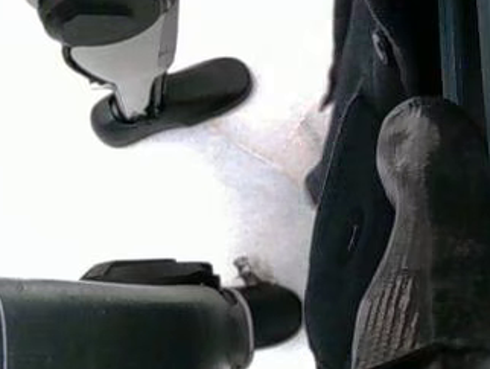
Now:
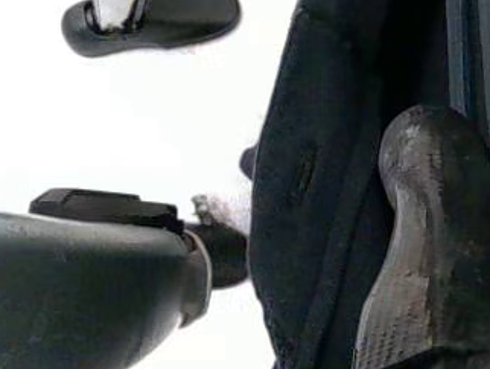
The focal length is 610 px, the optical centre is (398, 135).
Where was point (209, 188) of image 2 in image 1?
[245, 249]
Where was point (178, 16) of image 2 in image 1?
[195, 93]
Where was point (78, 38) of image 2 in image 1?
[107, 131]
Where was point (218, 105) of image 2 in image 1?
[244, 170]
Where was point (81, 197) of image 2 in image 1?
[122, 267]
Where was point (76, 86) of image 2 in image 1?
[112, 175]
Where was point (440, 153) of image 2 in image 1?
moved
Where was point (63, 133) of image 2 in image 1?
[105, 221]
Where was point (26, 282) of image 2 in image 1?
[73, 335]
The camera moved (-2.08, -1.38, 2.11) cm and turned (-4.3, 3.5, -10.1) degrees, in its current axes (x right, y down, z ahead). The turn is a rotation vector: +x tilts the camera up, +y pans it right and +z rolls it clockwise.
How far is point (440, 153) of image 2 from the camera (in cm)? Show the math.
Match in image 1: it moved, so can't triangulate
Depth ~ 7.8 cm
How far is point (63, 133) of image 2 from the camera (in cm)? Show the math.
Match in image 1: (105, 221)
Lens distortion: small
With the camera's turn undone = (105, 221) rotated by (4.3, -3.5, 10.1) degrees = (52, 120)
Disparity in y = 120 - 133 = -13 px
Pixels from centre = 120 - 135 = -15 px
Depth = (focal length * move down - pixels from centre * move ahead) / disparity = (610 * (-1.38) - (-15) * 2.11) / (-13) = (-841.8 - (-31.65)) / (-13) = -810.15 / (-13) = 62.3 cm
